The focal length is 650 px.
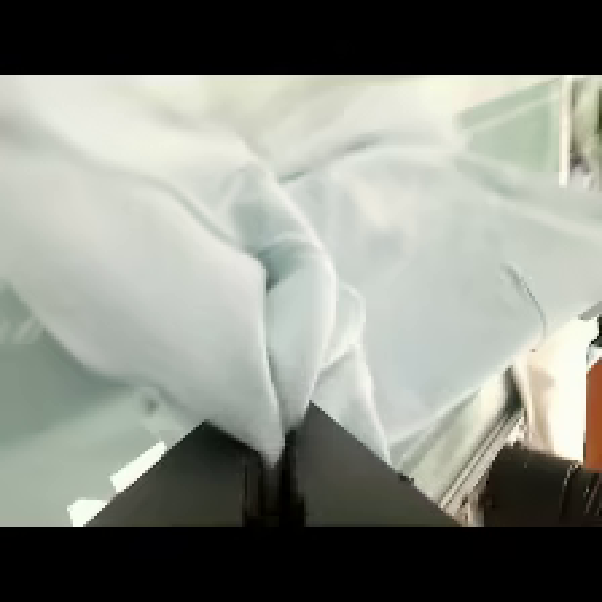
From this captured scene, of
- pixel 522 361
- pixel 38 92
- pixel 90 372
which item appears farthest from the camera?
pixel 522 361

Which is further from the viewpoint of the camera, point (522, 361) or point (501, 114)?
point (522, 361)

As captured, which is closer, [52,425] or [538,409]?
[52,425]

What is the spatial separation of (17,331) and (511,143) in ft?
1.720

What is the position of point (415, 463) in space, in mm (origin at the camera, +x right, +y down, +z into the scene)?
(114, 128, 543)

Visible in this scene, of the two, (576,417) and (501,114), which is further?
(576,417)

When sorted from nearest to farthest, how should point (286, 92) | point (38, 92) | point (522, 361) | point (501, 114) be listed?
point (38, 92) → point (286, 92) → point (501, 114) → point (522, 361)

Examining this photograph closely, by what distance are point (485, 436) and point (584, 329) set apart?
0.193 metres

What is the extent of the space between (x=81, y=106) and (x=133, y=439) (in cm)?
15.0

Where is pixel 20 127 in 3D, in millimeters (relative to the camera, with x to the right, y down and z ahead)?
(-95, -68, 237)

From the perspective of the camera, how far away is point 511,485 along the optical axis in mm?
616

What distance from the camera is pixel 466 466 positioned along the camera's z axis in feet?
2.044

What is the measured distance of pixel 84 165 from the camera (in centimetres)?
25.1

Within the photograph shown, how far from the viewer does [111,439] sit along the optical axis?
295mm

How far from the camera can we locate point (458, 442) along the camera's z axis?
0.609m

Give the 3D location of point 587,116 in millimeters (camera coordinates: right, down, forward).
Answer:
(368, -234, 774)

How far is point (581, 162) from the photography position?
2.576ft

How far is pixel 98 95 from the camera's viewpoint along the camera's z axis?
10.30 inches

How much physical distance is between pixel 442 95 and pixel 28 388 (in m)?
0.374

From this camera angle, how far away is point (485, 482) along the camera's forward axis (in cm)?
62.7

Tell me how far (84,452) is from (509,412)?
21.17 inches

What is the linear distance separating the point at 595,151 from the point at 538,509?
44.5cm

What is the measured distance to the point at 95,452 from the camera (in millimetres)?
290
